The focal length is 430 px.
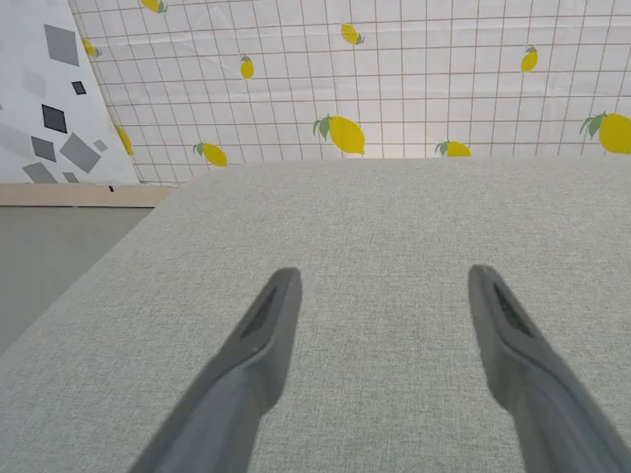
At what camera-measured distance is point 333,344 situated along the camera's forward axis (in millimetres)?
259

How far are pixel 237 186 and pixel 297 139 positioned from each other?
1.916ft

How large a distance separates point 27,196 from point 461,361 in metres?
1.447

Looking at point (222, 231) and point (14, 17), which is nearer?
point (222, 231)

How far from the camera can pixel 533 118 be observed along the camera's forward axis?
86.7cm

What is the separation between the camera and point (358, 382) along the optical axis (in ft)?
0.766

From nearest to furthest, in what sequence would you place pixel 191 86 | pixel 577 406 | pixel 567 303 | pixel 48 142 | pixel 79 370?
1. pixel 577 406
2. pixel 567 303
3. pixel 79 370
4. pixel 191 86
5. pixel 48 142

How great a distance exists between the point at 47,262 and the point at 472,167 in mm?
1083

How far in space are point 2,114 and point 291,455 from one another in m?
1.327

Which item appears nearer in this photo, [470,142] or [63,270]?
[470,142]

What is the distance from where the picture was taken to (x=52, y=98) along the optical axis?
3.672 ft

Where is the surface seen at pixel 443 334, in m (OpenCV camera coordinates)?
(0.077, 0.059, 0.247)

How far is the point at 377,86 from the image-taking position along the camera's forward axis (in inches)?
35.96

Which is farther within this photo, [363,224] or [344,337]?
[363,224]

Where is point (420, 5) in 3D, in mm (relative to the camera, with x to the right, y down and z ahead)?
(202, -445, 810)

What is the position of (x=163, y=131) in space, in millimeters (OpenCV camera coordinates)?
(-369, -258, 1103)

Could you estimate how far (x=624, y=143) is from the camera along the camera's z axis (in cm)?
83.9

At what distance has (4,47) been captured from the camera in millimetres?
1071

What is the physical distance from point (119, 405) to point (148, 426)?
0.089ft

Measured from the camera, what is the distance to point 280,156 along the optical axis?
1.064m

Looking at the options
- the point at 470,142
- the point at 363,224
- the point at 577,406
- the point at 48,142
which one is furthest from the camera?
the point at 48,142

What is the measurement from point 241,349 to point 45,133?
1.326m

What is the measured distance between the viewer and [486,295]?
0.099 meters
